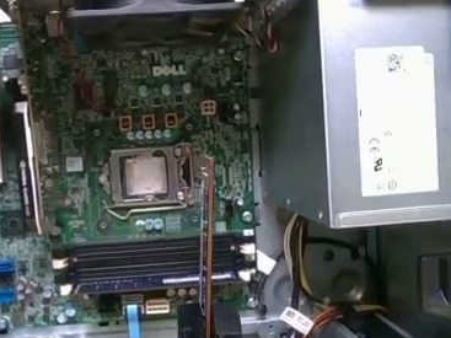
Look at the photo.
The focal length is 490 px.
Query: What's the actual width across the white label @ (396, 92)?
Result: Looks like 4.3 centimeters.
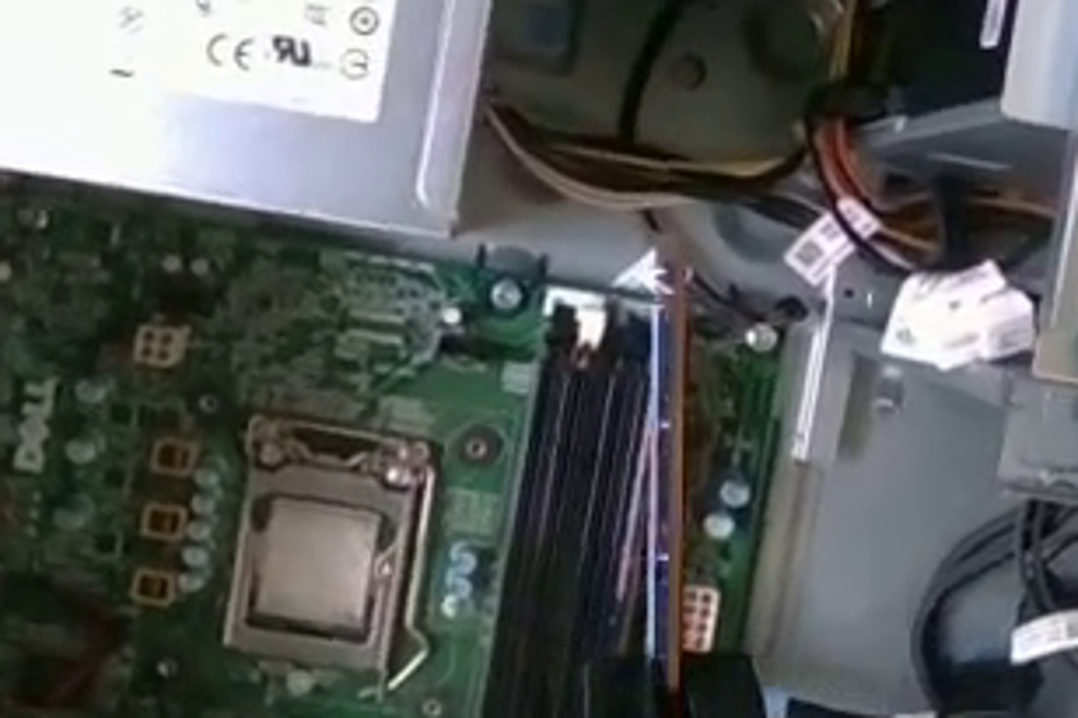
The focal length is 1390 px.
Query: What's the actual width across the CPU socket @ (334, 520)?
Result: Looks like 5.1 centimeters.
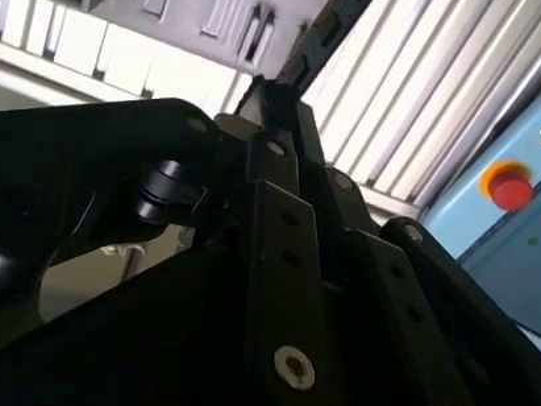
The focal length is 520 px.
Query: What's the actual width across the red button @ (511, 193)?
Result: Looks like 2.9 centimeters.
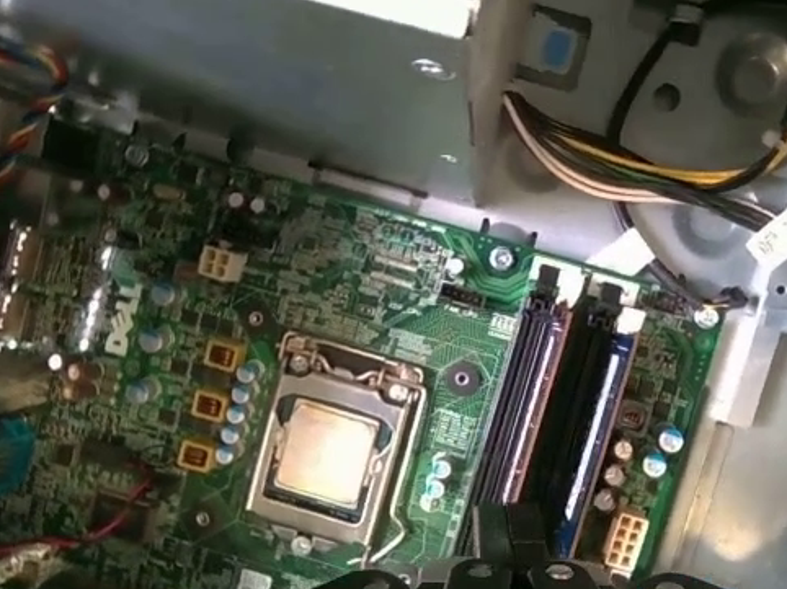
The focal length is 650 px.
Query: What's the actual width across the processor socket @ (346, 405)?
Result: Looks like 4.9 centimeters.
